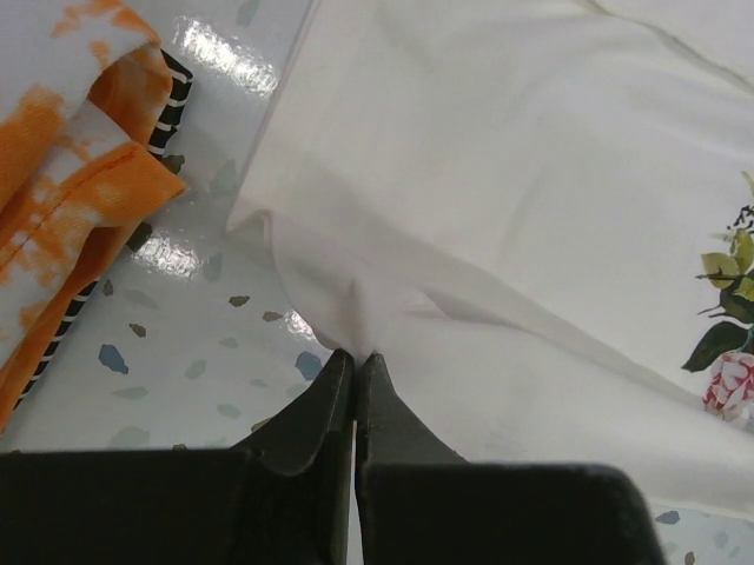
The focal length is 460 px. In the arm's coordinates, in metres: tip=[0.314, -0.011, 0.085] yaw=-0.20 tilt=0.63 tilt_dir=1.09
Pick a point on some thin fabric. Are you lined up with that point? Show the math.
Thin fabric: pixel (501, 191)
Spot straight below the gripper: (346, 331)
Offset right in the picture ≈ 0.078 m
Offset up in the picture ≈ 0.052 m
Picture right, in the arm's axes = (cos(yaw), sin(yaw)) = (cos(-0.20), sin(-0.20)) = (0.980, -0.199)
Picture up, in the arm's axes = (-sin(yaw), cos(yaw)) = (0.199, 0.980)
Move = offset right × picture right + offset up × picture up = 0.078 × (0.980, -0.199) + 0.052 × (0.199, 0.980) = (0.087, 0.035) m
New position = tip + move = (0.314, -0.011) + (0.087, 0.035) = (0.401, 0.024) m
Length of the move = √(0.087² + 0.035²) = 0.094 m
Lined up (within 0.02 m)? 0.094 ≥ 0.02, so no
